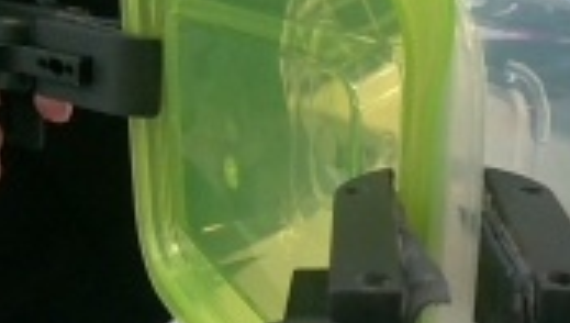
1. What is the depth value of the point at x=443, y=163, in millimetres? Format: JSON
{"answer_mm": 92}
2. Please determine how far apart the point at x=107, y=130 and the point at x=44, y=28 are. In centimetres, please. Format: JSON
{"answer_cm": 115.2}
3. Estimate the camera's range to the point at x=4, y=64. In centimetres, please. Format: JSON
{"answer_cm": 22.4}
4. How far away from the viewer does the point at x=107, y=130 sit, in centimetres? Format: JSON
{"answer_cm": 135.2}
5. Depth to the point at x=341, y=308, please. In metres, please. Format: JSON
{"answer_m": 0.076}
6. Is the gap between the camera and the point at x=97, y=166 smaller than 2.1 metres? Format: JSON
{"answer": true}
